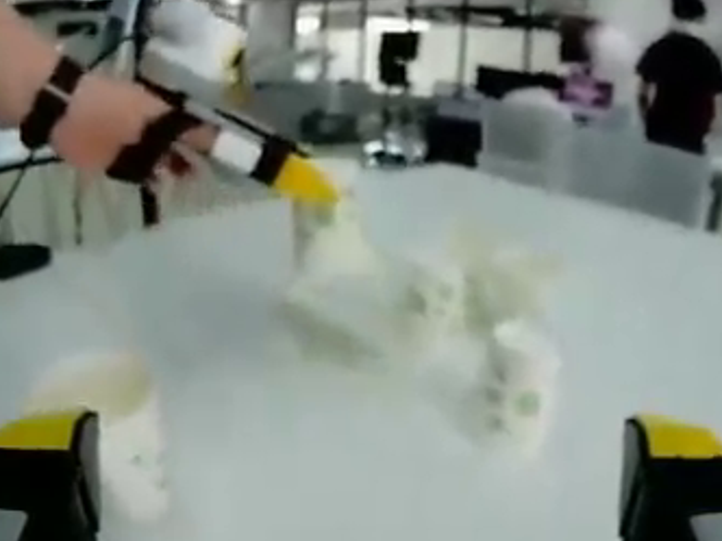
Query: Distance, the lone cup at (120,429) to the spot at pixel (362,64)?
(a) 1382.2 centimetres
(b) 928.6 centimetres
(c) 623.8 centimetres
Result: c
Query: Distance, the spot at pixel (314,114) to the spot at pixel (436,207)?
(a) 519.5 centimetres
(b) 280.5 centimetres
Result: a
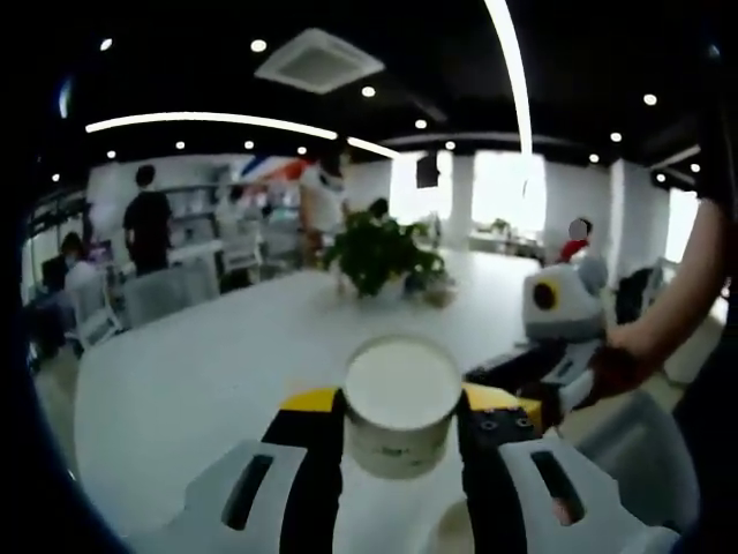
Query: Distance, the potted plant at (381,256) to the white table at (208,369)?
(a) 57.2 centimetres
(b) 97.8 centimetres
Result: a
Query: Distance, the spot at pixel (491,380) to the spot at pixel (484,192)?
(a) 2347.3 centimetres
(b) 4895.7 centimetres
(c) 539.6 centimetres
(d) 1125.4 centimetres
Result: c
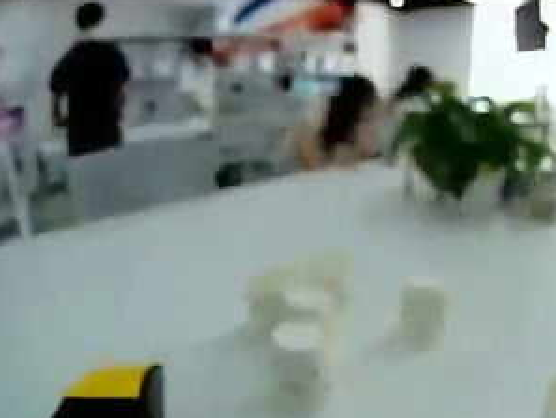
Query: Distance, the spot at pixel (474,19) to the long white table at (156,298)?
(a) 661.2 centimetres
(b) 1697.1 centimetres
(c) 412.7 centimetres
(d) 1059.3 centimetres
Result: a
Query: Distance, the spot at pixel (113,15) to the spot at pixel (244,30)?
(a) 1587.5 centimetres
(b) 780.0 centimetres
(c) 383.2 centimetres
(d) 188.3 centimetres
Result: d
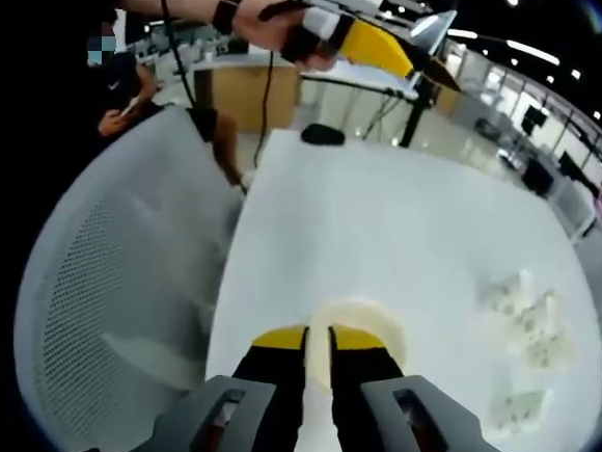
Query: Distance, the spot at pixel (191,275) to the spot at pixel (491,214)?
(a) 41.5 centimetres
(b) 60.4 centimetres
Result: b
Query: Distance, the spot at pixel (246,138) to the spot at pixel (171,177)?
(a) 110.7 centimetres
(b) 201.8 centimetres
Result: b
